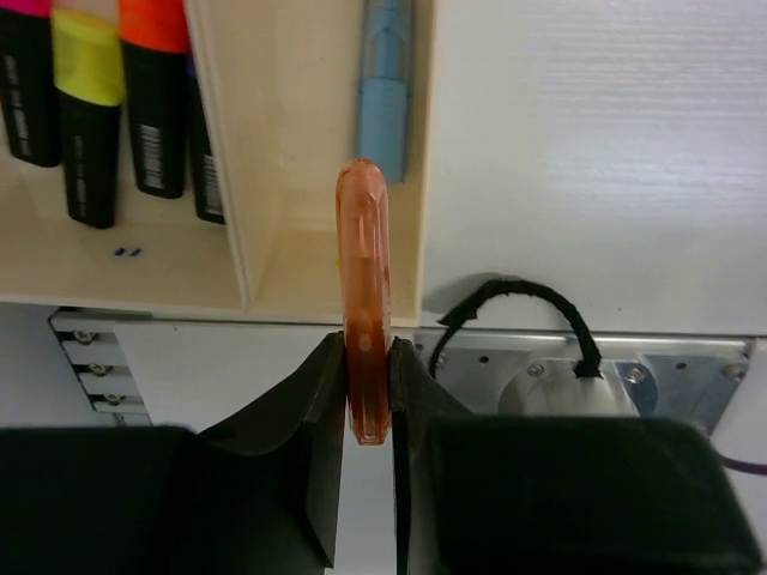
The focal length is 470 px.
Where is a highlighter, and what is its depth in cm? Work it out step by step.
Position in the image: (86, 42)
Edge pixels: (60, 119), (118, 116)
Size in the image = √((118 − 60)² + (119 − 116)²) = 58 px
True size ≈ 2.6 cm
Depth = focal length × true size / size in the image = 470 × 2.6 / 58 = 21.1 cm
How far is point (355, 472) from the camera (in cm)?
37.4
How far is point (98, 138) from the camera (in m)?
0.222
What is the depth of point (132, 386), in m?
0.340
